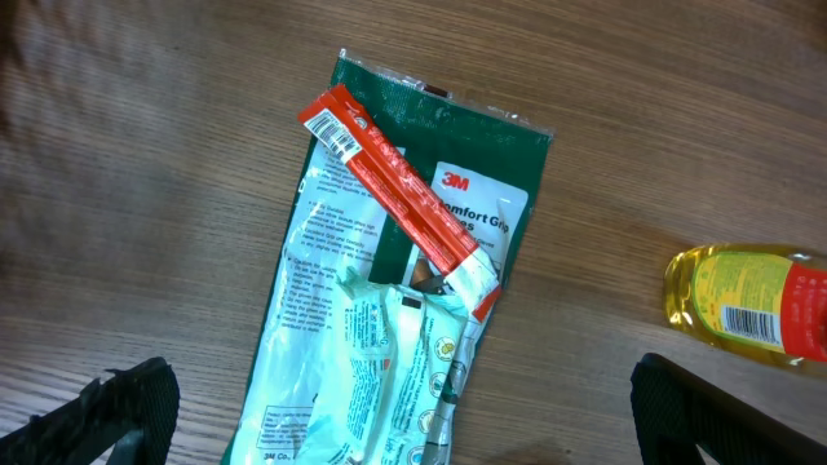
(1) if the hand moves 150 mm straight ahead, does it still fall short of the small bottle near [744, 289]
True or false?
Solution: False
(2) On which side, left or right, of the fingers is the small bottle near [744, 289]?
Solution: Right
(3) Describe the move, relative to the hand, that would put the fingertips at the green packet near [474, 150].
Solution: 37 mm right, then 5 mm up, then 182 mm forward
